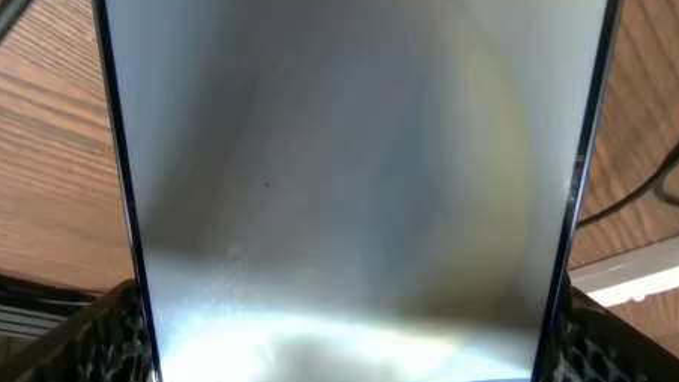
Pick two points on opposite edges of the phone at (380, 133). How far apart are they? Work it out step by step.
Real size ~ 7.3 cm
Endpoints: (114, 133), (592, 133)
Size in pixels = 592 - 114 = 478 px
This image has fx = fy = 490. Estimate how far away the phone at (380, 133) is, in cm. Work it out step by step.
Depth = focal length * real size / size in pixels = 490 * 7.3 / 478 = 7.5 cm
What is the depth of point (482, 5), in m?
0.07
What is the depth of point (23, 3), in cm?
15.7
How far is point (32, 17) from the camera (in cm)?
16.7
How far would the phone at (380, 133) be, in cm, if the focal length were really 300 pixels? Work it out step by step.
Depth = focal length * real size / size in pixels = 300 * 7.3 / 478 = 4.6 cm
